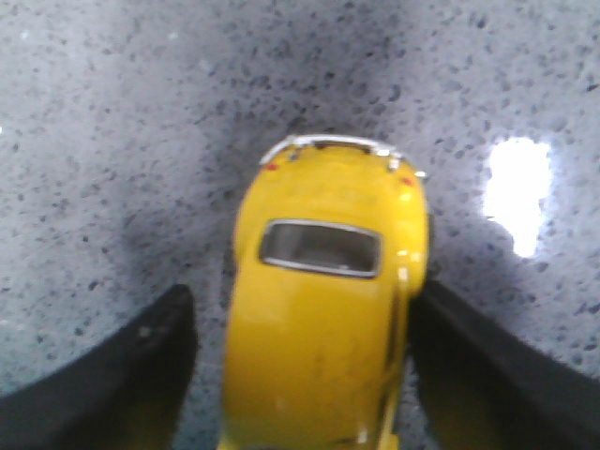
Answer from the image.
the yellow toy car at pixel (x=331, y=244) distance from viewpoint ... 9cm
